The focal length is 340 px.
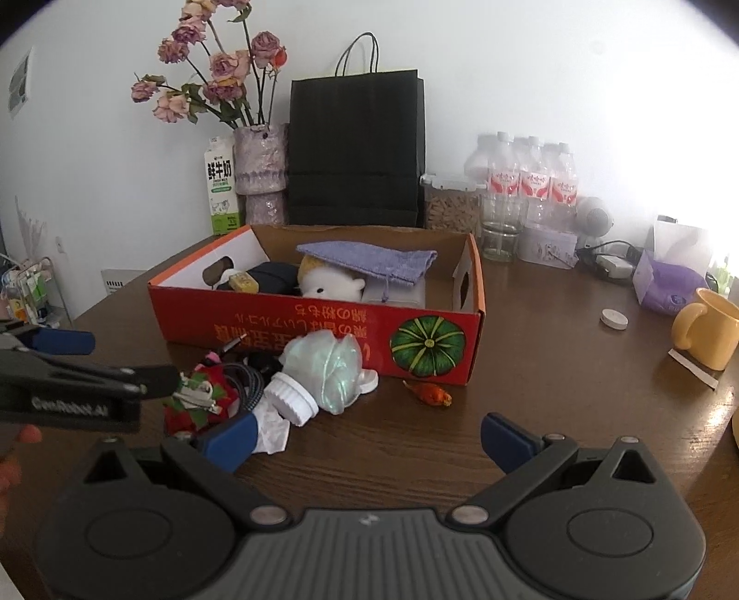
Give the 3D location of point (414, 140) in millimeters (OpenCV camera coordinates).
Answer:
(74, -329, 515)

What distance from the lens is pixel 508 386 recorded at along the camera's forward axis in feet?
0.925

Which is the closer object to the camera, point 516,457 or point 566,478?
point 566,478

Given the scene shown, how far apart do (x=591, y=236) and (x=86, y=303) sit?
1908 millimetres

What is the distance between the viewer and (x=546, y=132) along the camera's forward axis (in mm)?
532

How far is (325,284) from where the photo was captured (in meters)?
0.343

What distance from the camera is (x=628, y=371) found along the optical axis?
0.288 meters

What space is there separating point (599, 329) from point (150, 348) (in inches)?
21.17

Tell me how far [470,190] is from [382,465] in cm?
49.5

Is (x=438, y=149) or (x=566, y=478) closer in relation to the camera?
(x=566, y=478)

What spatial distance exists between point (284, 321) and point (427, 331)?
0.389 feet

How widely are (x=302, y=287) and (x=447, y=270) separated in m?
0.207

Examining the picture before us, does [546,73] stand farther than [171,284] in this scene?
Yes

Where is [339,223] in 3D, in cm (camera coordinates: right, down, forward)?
(-6.0, -21.1, 63.6)

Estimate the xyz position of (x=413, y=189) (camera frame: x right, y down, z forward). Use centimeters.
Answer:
(7.4, -25.3, 56.3)

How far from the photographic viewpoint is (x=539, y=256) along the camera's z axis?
1.777ft

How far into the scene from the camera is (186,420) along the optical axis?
0.690ft

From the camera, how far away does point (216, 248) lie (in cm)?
41.3

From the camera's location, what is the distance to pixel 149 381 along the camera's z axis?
0.161 m

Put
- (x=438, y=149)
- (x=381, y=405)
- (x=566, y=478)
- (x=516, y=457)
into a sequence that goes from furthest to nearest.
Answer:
(x=438, y=149) → (x=381, y=405) → (x=516, y=457) → (x=566, y=478)

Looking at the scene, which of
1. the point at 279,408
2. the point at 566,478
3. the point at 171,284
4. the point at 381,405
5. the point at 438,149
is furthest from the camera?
the point at 438,149

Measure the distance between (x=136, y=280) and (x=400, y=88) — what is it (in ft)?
1.884

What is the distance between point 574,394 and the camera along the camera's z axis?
0.267 metres
